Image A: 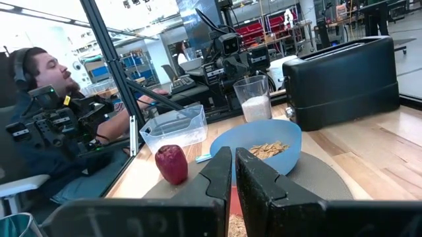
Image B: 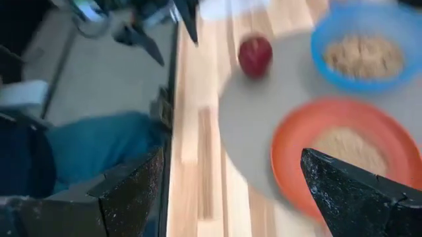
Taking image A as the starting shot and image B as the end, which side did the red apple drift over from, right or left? Left.
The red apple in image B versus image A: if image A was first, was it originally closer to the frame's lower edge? Yes.
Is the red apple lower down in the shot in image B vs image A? No.
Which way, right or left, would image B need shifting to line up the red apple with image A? Left.
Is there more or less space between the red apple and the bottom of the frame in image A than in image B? Less.
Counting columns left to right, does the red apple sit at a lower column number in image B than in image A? No.
